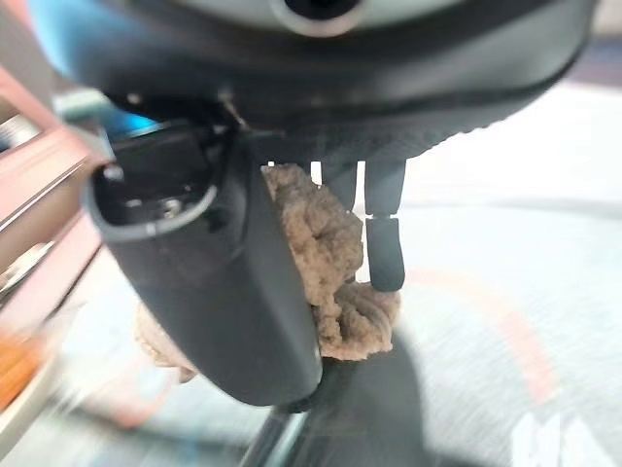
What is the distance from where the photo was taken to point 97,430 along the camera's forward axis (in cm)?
22.3

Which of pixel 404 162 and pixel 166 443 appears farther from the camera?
pixel 166 443

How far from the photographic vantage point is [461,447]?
0.341ft

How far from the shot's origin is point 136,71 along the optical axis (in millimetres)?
44

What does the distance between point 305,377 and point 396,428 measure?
2.86 inches

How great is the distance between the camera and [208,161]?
0.052 m

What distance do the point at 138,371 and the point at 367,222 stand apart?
240 millimetres

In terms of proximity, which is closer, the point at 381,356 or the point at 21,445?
the point at 381,356

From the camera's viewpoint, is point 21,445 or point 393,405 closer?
point 393,405

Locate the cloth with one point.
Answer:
[330,281]

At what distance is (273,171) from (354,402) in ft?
0.375

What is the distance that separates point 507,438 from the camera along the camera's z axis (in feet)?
0.320

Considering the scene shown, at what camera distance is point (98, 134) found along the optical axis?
52mm

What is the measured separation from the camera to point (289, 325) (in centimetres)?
6.7

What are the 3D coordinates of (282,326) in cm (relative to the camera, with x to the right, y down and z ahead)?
(-0.6, 1.9, 6.5)

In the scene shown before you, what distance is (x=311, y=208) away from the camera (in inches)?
3.65

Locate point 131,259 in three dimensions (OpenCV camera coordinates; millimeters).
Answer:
(-31, 3, 50)

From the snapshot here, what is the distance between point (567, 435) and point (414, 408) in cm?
5.0
